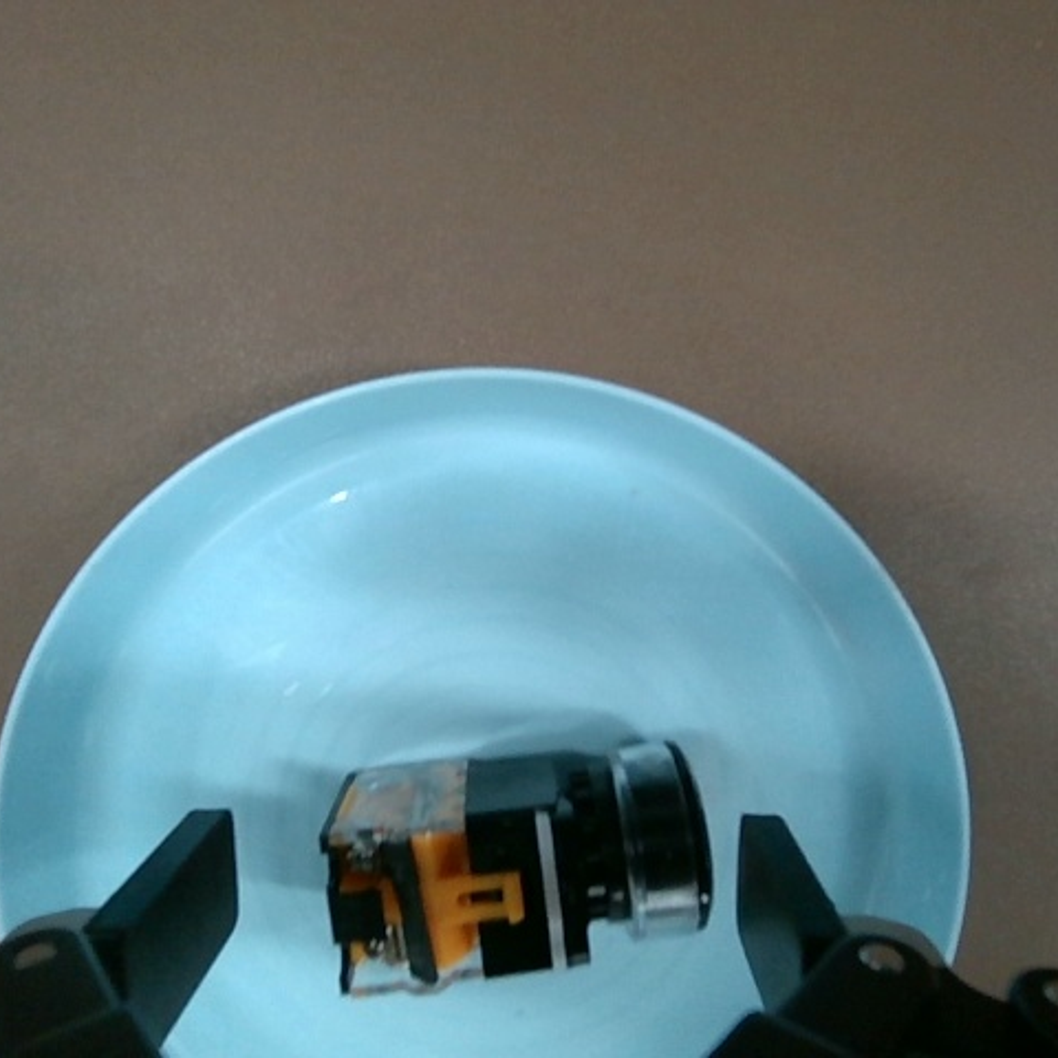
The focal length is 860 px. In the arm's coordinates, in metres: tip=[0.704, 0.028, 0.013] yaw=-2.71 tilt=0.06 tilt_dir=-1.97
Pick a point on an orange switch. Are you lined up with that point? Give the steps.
Orange switch: pixel (510, 882)
Where the gripper would land: (486, 861)
Gap right in the picture ≈ 0.005 m
Gap up in the picture ≈ 0.004 m
Picture right, in the arm's axes = (cos(yaw), sin(yaw)) = (cos(-2.71), sin(-2.71)) = (-0.908, -0.418)
Picture up, in the arm's axes = (-sin(yaw), cos(yaw)) = (0.418, -0.908)
Move = gap right · picture right + gap up · picture up = 0.005 · (-0.908, -0.418) + 0.004 · (0.418, -0.908) = (-0.003, -0.006) m
New position = tip + move = (0.704, 0.028) + (-0.003, -0.006) = (0.701, 0.022) m
Length of the move = √((-0.003)² + (-0.006)²) = 0.007 m
Lined up (within 0.02 m)? 0.007 < 0.02, so yes
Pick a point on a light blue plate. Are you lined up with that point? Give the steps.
Light blue plate: pixel (468, 530)
Where the gripper would land: (486, 861)
Gap right in the picture ≈ -0.002 m
Gap up in the picture ≈ 0.064 m
Picture right, in the arm's axes = (cos(yaw), sin(yaw)) = (cos(-2.71), sin(-2.71)) = (-0.908, -0.418)
Picture up, in the arm's axes = (-sin(yaw), cos(yaw)) = (0.418, -0.908)
Move = gap right · picture right + gap up · picture up = -0.002 · (-0.908, -0.418) + 0.064 · (0.418, -0.908) = (0.029, -0.057) m
New position = tip + move = (0.704, 0.028) + (0.029, -0.057) = (0.733, -0.029) m
Length of the move = √(0.029² + (-0.057)²) = 0.064 m
Lined up (within 0.02 m)? 0.064 ≥ 0.02, so no
